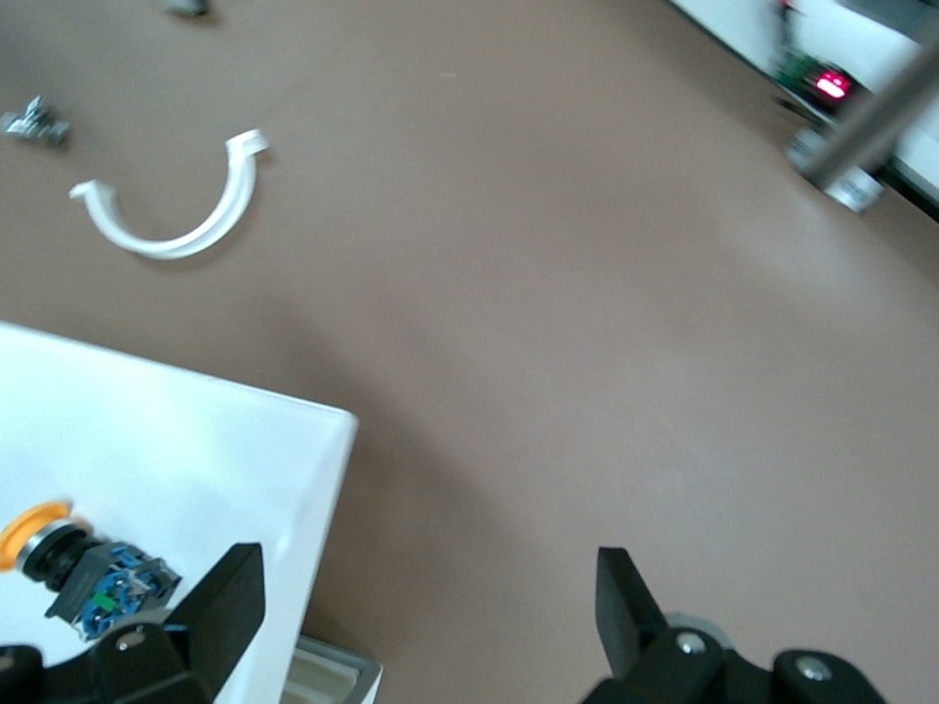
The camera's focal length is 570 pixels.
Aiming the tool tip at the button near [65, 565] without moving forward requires 18.8 centimeters left and 5.6 centimeters down.
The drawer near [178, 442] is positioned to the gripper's left.
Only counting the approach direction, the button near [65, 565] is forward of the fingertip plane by 10.8 centimeters.
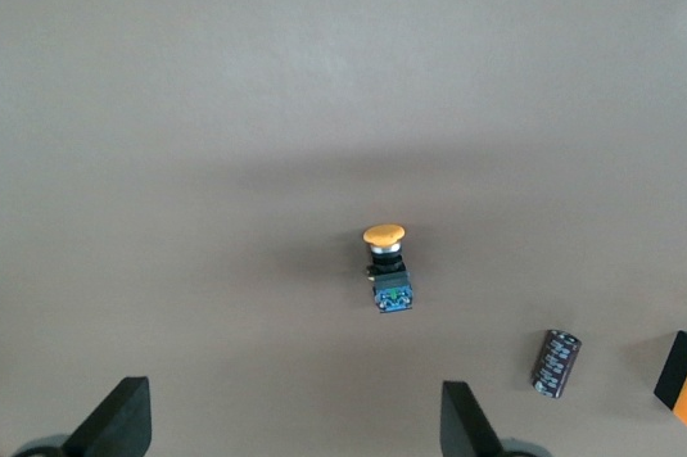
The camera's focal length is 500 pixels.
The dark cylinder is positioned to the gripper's right.
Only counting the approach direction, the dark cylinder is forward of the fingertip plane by 30.8 centimeters.
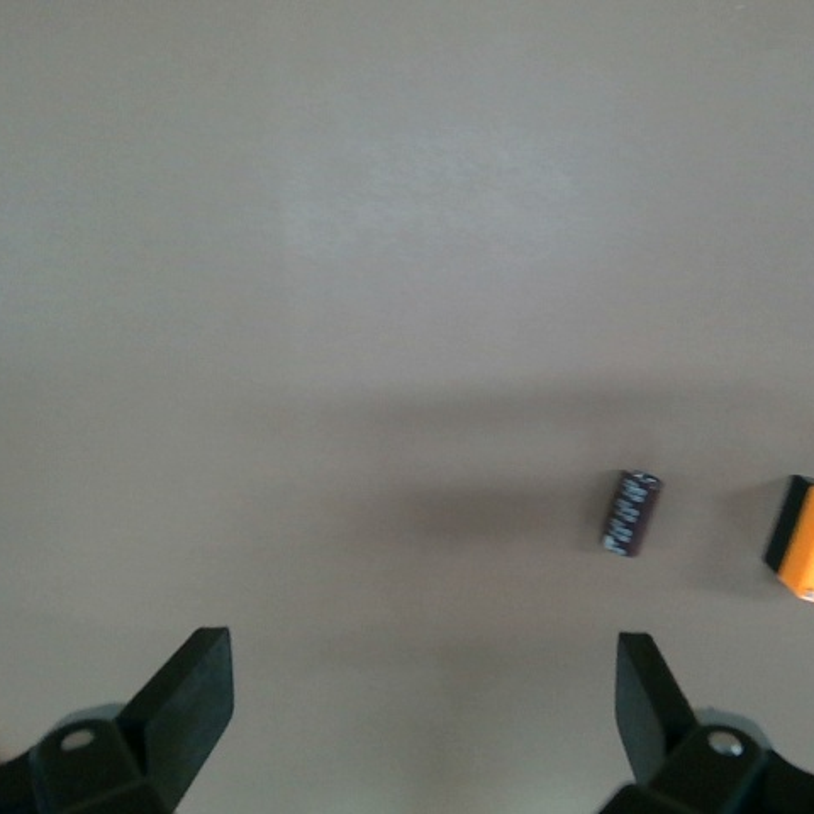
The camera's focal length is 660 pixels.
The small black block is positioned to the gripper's right.
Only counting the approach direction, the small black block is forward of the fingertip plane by 32.0 centimeters.
